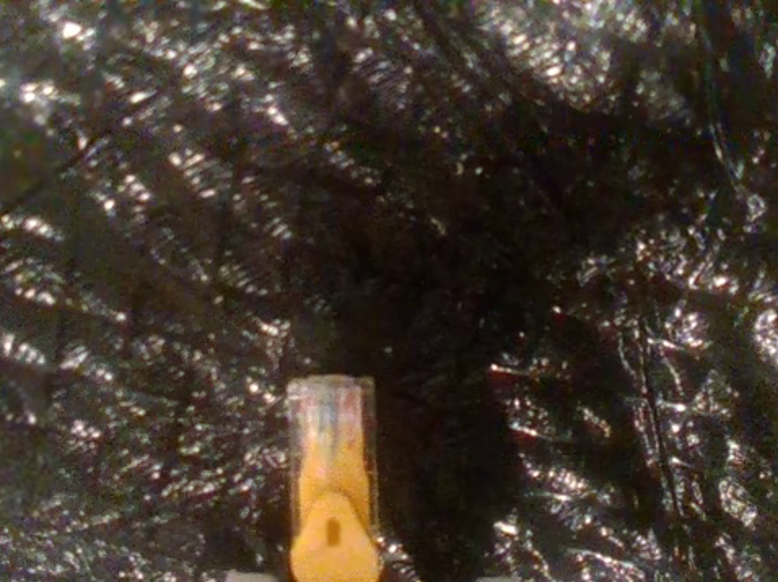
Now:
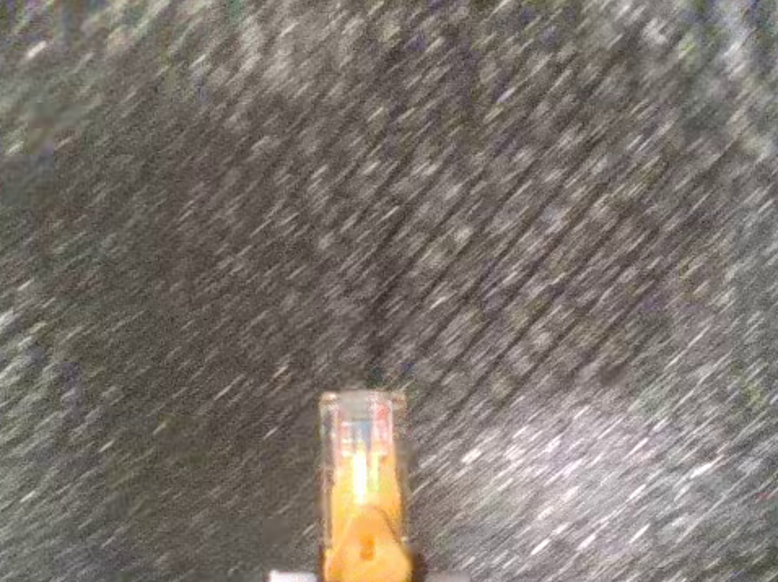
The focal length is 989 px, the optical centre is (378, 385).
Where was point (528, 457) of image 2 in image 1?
out of view
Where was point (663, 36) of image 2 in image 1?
out of view
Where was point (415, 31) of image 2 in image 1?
out of view
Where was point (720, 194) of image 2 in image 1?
out of view
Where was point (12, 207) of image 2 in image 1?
out of view
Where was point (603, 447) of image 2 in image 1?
out of view
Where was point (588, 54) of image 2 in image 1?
out of view
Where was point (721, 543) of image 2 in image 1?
out of view
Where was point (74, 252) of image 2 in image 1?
out of view
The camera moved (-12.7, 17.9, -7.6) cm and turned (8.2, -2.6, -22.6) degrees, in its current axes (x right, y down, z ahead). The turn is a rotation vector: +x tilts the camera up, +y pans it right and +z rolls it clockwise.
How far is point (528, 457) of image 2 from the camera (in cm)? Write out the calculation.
Same point in image 1: out of view, so can't triangulate
Estimated depth ≈ 27.6 cm
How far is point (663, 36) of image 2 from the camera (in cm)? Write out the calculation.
Same point in image 1: out of view, so can't triangulate
Estimated depth ≈ 24.2 cm
